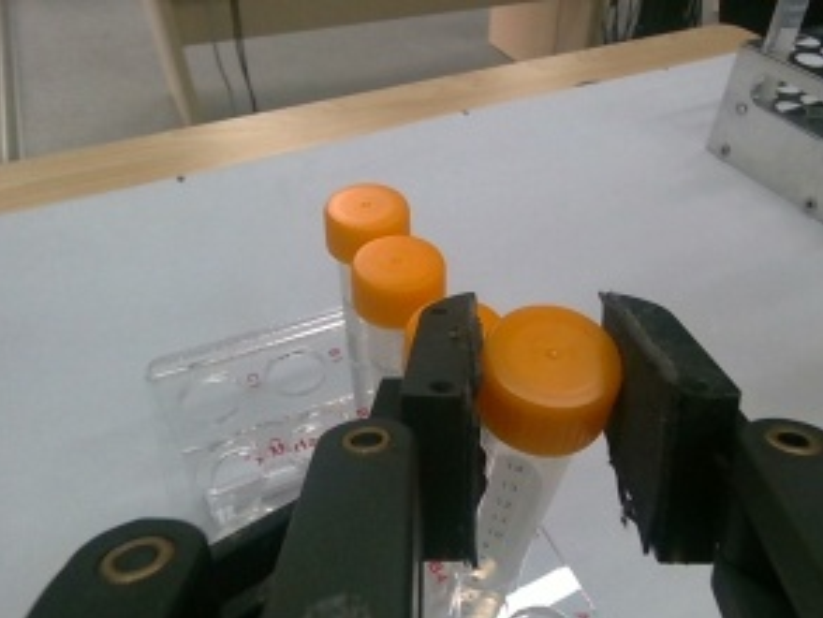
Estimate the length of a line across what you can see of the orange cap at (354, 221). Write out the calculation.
Real size ≈ 2.1 cm
Edge pixels: (328, 234), (403, 197)
Size in the image = sqrt((403 - 328)^2 + (234 - 197)^2) = 84 px
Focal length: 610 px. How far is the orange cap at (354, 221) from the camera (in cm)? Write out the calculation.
Depth = focal length * real size / size in the image = 610 * 2.1 / 84 = 15.2 cm
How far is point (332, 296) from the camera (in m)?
0.302
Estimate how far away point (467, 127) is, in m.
0.430
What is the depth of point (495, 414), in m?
0.093
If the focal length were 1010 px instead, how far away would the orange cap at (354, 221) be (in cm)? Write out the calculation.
Depth = focal length * real size / size in the image = 1010 * 2.1 / 84 = 25.2 cm
